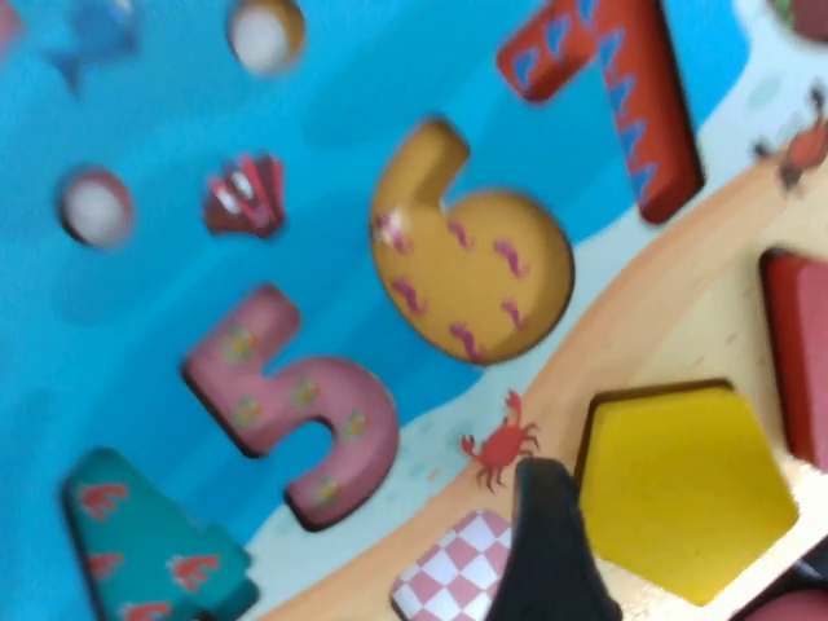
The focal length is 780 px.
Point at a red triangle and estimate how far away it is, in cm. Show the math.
Pixel: (795, 278)
Opposite edges: (794, 252), (794, 454)
Size in the image = 454 - 252 = 202 px
Physical size ≈ 3.5 cm
Depth = focal length * physical size / size in the image = 780 * 3.5 / 202 = 13.5 cm
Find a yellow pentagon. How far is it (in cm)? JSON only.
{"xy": [686, 497], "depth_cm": 13.4}
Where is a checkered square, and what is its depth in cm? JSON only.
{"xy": [449, 585], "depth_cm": 14.3}
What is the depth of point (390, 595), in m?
0.14
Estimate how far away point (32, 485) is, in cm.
13.7
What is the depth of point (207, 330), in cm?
13.2
